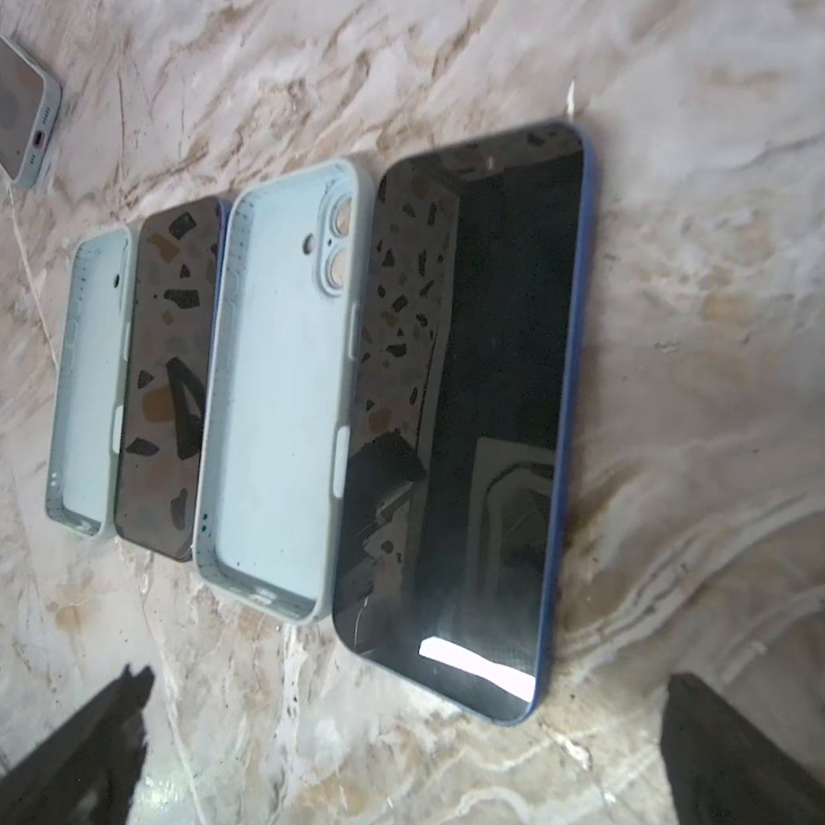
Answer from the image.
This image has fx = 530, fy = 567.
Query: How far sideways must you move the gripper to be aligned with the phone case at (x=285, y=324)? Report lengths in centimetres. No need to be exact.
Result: 4 to the left
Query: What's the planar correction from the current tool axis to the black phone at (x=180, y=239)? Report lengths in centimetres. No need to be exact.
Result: 10 to the left, 4 up
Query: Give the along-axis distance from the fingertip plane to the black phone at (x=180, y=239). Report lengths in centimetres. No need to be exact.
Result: 19
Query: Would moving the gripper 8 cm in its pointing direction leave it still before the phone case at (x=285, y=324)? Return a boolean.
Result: True
